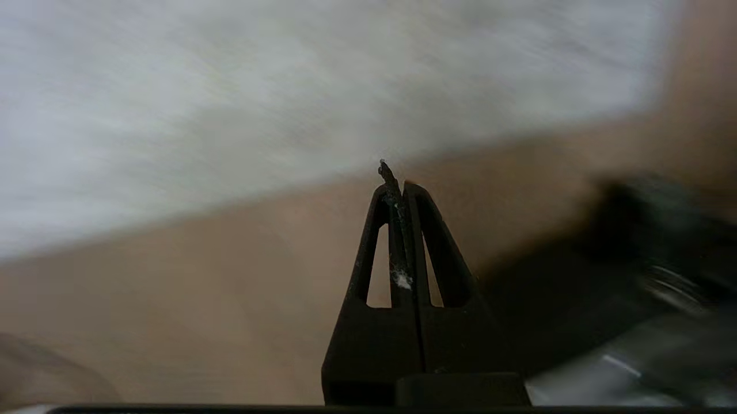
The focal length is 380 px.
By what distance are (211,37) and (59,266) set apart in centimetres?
42.8

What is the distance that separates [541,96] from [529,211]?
179mm

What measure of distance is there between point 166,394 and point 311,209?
0.55m

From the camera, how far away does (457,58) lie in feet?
1.33

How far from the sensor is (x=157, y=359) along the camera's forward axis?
0.68 metres

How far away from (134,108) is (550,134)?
1.644 feet

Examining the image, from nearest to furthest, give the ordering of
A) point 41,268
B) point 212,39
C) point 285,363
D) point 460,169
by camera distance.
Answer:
point 212,39 → point 460,169 → point 41,268 → point 285,363

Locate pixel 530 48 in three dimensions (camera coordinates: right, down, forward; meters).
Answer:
(0.176, -0.180, 0.404)

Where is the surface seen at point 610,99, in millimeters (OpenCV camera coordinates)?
(288, -136, 443)

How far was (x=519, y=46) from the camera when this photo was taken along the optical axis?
0.40 m

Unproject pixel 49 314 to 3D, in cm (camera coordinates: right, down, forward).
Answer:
(-51.7, 16.4, 60.4)

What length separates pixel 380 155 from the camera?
0.47 meters

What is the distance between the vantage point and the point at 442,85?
42.2cm

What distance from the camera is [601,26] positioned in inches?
15.60

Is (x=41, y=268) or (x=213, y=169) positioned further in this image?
(x=41, y=268)

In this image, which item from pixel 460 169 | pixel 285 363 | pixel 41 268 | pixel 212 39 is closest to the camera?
pixel 212 39

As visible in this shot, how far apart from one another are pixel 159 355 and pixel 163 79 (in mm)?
513

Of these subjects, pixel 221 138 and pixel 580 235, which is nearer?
pixel 221 138

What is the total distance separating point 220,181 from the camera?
47.3cm

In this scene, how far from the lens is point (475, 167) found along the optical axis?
49.6 centimetres

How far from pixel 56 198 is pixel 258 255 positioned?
26.2 cm

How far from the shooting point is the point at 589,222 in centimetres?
56.4

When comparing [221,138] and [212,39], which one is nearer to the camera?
[212,39]
